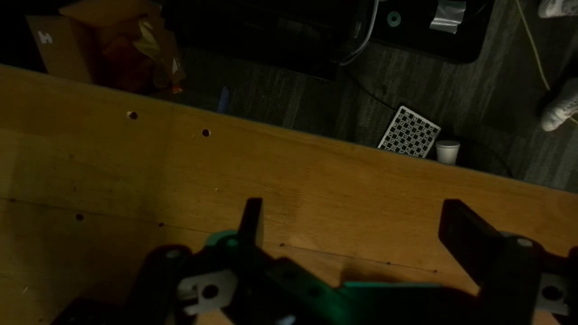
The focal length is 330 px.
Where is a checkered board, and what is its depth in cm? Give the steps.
Pixel: (410, 132)
Edge pixels: (388, 125), (431, 149)
Span in pixels = √((431 − 388)² + (149 − 125)²) = 49 px
True span ≈ 21.5 cm
Distance from the camera = focal length × true span ÷ span in pixels = 330 × 21.5 ÷ 49 = 144.8 cm
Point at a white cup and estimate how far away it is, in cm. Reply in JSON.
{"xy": [447, 151], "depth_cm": 135.5}
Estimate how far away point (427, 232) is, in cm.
43.6
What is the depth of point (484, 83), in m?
1.424
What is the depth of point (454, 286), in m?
0.452
